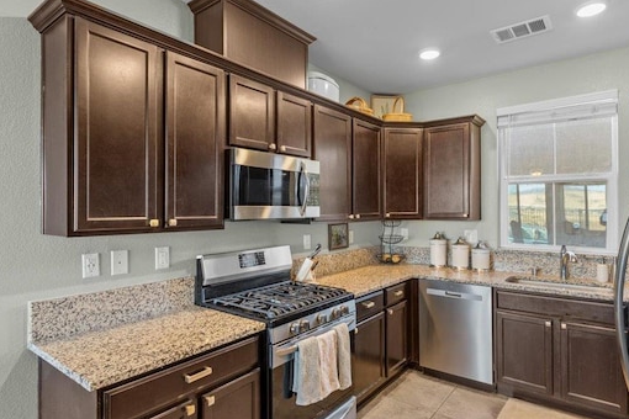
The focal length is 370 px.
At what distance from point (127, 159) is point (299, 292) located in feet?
4.37

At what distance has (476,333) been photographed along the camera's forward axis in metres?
3.05

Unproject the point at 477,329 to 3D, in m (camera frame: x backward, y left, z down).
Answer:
(-3.04, -1.38, 1.02)

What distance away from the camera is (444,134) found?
3.58 m

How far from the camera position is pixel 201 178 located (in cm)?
205

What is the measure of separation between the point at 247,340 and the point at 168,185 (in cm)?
88

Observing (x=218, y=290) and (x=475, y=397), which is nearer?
(x=218, y=290)

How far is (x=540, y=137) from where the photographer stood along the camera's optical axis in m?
3.37

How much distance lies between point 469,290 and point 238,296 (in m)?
1.92

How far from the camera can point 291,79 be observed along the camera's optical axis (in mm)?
2719

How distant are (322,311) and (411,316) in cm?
142

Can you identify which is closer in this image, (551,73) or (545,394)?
(545,394)

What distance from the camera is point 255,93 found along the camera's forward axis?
7.69ft

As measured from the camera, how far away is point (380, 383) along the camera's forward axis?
9.71 feet

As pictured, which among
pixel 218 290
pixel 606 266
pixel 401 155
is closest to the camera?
pixel 218 290

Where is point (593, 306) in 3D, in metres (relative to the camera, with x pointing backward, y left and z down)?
(-2.56, -2.01, 0.70)

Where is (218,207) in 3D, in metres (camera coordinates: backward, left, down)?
(-2.13, 0.54, -0.01)

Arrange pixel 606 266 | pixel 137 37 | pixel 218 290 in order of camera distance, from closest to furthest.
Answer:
pixel 137 37 < pixel 218 290 < pixel 606 266

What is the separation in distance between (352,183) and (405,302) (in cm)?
118

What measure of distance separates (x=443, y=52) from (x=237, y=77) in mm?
1832

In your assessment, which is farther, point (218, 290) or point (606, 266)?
point (606, 266)

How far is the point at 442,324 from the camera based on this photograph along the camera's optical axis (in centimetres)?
321

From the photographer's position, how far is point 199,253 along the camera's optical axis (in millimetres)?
2404
